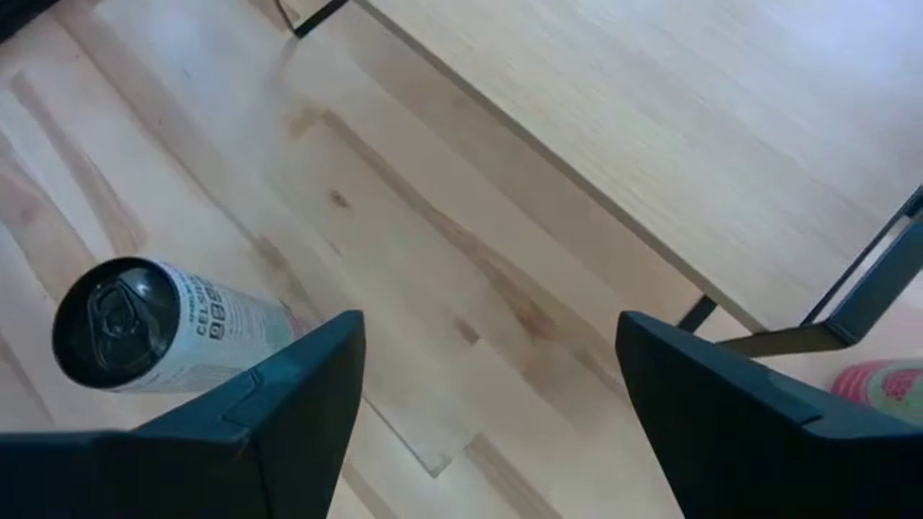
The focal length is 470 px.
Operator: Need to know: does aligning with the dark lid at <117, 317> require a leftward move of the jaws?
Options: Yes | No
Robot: Yes
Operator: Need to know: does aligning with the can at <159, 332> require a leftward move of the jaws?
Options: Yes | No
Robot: Yes
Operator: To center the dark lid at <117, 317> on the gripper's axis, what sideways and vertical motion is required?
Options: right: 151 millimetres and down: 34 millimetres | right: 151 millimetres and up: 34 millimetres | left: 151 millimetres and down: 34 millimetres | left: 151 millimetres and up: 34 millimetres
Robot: left: 151 millimetres and down: 34 millimetres
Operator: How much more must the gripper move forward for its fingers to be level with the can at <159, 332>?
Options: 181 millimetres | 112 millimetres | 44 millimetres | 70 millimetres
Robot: 70 millimetres
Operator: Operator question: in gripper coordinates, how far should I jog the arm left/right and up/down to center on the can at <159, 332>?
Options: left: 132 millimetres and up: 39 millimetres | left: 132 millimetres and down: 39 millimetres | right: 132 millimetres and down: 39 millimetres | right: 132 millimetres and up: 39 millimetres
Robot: left: 132 millimetres and down: 39 millimetres
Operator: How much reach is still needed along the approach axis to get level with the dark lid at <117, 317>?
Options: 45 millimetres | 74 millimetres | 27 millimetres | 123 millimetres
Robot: 74 millimetres
